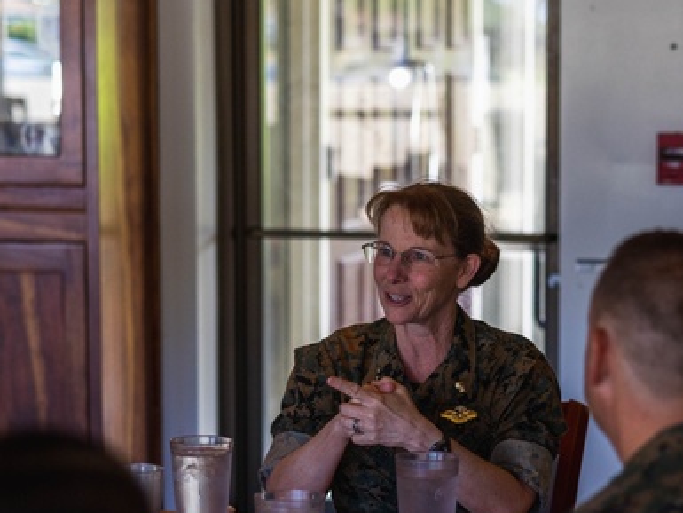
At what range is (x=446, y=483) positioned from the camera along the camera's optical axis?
2.68m

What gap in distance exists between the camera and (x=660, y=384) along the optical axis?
6.70ft

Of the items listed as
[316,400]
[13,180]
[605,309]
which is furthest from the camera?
[13,180]

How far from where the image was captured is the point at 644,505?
191 cm

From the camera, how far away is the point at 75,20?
208 inches

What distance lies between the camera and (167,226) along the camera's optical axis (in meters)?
5.59

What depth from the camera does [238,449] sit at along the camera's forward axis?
5.99 m

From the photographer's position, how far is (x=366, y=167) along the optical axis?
586cm

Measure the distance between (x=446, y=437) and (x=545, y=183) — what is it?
2.67 metres

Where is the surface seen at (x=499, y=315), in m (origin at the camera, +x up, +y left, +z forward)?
(-0.16, -0.44, 5.72)

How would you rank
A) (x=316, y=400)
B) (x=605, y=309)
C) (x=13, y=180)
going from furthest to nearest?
(x=13, y=180), (x=316, y=400), (x=605, y=309)

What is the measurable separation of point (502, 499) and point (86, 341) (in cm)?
235

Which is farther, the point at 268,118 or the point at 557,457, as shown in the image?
the point at 268,118

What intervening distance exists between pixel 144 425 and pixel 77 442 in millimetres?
4099

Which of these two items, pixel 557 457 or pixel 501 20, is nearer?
pixel 557 457

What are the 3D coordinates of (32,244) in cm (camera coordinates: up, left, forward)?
(3, 80, 529)

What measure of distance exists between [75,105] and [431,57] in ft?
3.66

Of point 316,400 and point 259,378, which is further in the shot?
point 259,378

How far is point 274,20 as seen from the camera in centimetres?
585

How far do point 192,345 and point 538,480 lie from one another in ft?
7.95

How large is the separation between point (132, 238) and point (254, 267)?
1.82ft

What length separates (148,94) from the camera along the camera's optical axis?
5.53 metres

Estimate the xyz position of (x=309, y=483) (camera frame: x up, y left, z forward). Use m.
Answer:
(-0.36, 0.05, 3.20)
